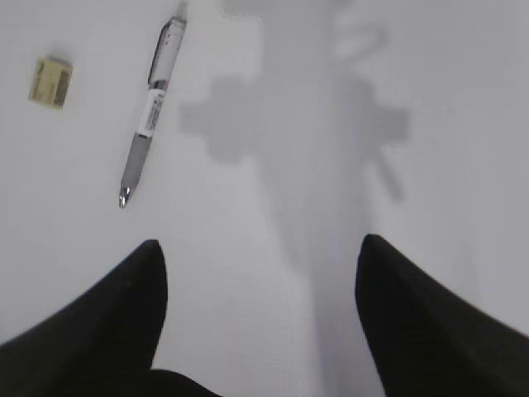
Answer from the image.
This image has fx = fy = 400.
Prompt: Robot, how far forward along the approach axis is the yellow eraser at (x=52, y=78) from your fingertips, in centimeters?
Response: Something like 19.7 cm.

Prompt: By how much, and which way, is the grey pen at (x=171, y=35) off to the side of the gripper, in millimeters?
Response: It comes to 58 mm to the left.

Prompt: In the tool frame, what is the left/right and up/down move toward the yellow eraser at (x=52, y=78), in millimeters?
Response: Shift 143 mm to the left and 22 mm up.

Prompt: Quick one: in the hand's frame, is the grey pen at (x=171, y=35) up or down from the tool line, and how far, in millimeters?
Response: The gripper's vertical error to the grey pen at (x=171, y=35), expressed in its own frame, is 50 mm up.

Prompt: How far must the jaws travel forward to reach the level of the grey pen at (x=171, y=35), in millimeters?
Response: It's 198 mm.

